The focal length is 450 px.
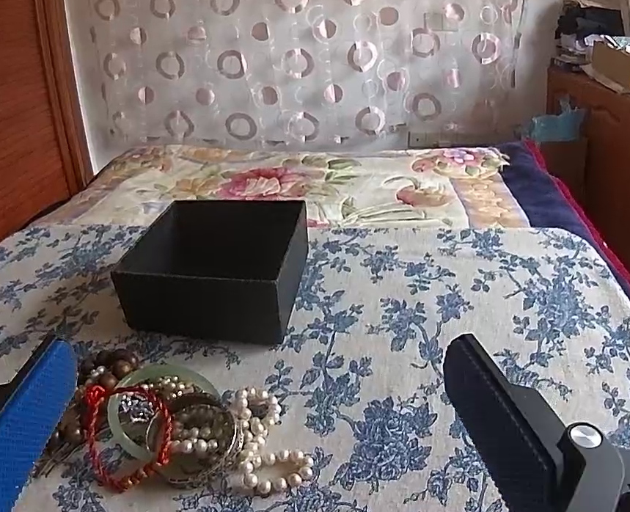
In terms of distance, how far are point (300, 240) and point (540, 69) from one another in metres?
2.18

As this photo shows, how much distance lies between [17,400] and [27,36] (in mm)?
1451

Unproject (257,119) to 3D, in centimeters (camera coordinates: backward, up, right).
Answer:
(-221.3, 69.3, -28.8)

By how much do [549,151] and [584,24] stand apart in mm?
678

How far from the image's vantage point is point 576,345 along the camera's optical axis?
298 mm

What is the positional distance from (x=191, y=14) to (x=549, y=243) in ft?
6.91

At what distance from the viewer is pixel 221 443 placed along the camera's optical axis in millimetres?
233

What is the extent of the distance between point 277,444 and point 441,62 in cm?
213.2

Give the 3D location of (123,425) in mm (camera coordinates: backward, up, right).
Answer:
(-243, -105, -112)

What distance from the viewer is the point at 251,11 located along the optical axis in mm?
1935

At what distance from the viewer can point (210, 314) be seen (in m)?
0.32

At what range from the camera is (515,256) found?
1.333ft

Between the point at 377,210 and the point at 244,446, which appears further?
the point at 377,210

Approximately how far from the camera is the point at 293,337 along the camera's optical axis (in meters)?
0.33

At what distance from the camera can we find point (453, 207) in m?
1.16

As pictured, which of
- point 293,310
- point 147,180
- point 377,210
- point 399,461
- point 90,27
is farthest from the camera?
point 90,27

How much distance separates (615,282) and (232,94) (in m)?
2.11

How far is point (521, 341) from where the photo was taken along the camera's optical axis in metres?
0.31

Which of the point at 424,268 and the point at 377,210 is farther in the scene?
the point at 377,210

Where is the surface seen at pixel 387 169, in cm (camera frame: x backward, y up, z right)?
(-138.7, 26.5, 23.0)

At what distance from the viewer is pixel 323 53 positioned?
2029mm

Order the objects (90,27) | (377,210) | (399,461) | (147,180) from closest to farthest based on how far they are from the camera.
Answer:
(399,461), (377,210), (147,180), (90,27)
